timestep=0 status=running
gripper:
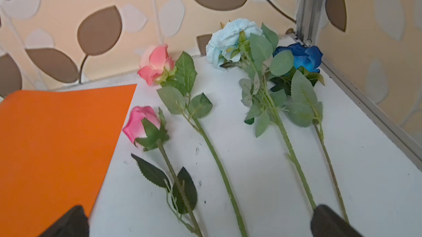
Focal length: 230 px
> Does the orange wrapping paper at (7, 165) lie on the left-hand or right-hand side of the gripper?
left
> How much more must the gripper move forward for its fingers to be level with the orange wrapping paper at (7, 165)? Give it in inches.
7.8 in
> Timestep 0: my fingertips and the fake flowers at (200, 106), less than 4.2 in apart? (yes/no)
no
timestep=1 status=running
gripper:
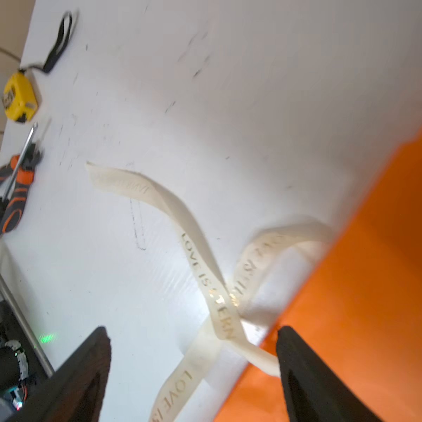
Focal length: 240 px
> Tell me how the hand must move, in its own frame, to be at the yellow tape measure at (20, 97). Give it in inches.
left by 9.5 in, up by 2.6 in, forward by 12.0 in
